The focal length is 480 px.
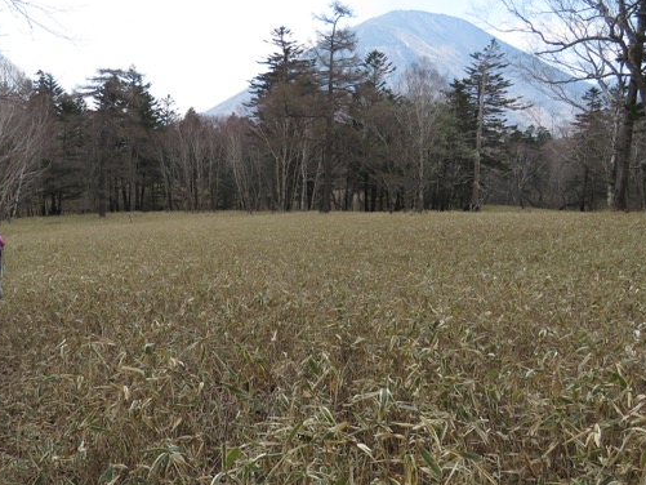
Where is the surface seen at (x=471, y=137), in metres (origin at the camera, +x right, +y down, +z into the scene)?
(13.87, -10.10, 47.67)

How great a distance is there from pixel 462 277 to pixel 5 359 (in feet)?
21.4

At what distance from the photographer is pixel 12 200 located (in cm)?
3232

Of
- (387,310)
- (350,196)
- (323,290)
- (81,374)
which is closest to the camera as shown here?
(81,374)

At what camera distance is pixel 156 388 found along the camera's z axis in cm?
385

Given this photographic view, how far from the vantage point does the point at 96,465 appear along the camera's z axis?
3.32 m

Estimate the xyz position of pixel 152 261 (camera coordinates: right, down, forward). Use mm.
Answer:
(-4043, 431, 10993)

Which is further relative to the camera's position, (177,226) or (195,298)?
(177,226)

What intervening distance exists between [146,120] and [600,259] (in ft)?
158

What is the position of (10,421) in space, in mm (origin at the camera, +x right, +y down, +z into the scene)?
(-2966, 1694, 4292)

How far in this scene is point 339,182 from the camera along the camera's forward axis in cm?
5201

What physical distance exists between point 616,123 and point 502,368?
100ft

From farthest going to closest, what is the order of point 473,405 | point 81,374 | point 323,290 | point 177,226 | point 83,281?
point 177,226
point 83,281
point 323,290
point 81,374
point 473,405

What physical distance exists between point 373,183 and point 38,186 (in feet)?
110

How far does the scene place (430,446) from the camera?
3.05 metres

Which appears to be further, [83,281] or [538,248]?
[538,248]

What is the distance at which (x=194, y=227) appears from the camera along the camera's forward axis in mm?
24757

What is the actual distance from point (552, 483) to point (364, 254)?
832cm

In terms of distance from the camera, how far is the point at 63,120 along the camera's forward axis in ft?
153

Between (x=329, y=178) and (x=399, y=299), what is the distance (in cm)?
3023

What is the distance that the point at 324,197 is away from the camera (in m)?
36.5

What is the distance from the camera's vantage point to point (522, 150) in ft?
196

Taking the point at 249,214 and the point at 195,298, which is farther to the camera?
the point at 249,214
